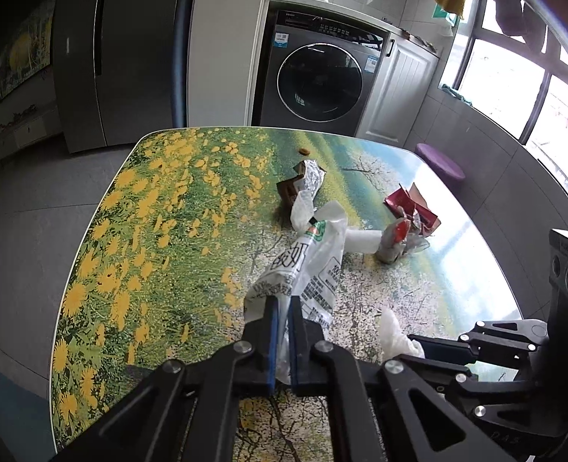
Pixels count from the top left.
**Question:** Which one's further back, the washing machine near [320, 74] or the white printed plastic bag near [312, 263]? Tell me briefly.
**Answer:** That's the washing machine.

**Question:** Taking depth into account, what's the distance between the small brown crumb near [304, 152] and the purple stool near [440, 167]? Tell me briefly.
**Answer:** Straight line: 84.4cm.

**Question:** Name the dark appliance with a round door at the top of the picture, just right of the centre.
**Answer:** It is a front-loading washing machine.

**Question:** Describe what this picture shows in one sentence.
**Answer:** Black robotic grippers are at a table with a colourful painted-looking top, where crumpled wrappers and a white plastic bag lie, with a washing machine in the background.

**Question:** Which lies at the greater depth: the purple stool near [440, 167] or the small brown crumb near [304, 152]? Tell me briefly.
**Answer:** It would be the purple stool.

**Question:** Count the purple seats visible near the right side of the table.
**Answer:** One

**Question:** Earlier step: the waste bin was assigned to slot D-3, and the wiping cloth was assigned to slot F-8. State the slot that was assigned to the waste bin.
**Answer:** Slot D-3

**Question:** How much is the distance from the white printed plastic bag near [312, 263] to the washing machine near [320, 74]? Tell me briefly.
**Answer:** Roughly 121.5cm in a straight line.

